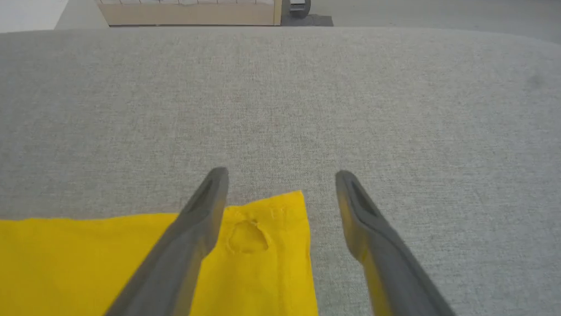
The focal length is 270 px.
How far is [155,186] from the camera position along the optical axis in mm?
151

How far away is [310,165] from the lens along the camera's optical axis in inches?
6.50

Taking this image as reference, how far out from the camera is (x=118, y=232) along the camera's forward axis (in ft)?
0.446

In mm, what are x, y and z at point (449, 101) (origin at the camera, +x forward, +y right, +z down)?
(201, 124, -42)

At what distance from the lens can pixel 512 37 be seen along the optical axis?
257mm

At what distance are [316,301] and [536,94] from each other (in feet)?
0.783

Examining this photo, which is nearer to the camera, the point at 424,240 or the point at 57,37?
the point at 424,240

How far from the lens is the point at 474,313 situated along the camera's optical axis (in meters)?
0.137

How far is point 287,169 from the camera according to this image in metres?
0.163

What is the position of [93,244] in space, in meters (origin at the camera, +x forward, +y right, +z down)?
(0.131, -0.093, 0.043)

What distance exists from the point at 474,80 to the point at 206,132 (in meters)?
0.210

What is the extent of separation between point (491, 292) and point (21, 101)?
30.8 centimetres

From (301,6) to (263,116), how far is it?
648 mm

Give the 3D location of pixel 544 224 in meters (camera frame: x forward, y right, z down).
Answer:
(0.164, 0.158, 0.040)

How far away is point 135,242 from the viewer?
135 millimetres

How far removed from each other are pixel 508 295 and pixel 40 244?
0.240 meters

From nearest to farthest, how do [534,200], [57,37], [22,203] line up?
1. [22,203]
2. [534,200]
3. [57,37]

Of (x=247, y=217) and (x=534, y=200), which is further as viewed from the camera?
(x=534, y=200)

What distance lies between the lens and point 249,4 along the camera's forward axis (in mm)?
691

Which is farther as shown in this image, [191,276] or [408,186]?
[408,186]

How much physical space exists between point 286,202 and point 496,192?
0.131 m

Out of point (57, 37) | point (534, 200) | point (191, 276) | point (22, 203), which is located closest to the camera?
point (191, 276)

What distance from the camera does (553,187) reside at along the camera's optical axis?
17.6 cm
